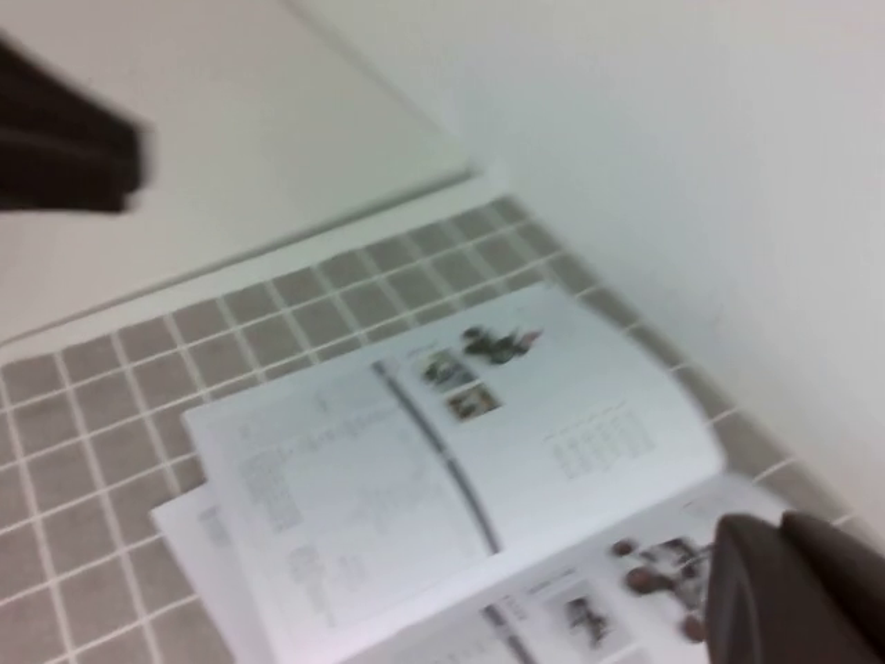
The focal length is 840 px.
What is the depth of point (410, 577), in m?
0.442
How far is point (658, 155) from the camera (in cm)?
52.1
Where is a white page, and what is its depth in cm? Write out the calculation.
Pixel: (364, 497)
Opposite edges: (237, 546), (671, 380)
Size in the image = sqrt((671 - 237)**2 + (546 - 380)**2) = 465 px
True size ~ 27.6 cm
Distance = focal length * true size / size in the image = 840 * 27.6 / 465 = 49.9 cm
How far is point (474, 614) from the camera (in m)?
0.435
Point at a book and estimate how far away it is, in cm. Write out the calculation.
Pixel: (457, 491)
Opposite edges: (206, 474), (726, 474)
Size in the image = 726 - 206 = 520 px
True size ~ 30.6 cm
Distance = focal length * true size / size in the image = 840 * 30.6 / 520 = 49.4 cm
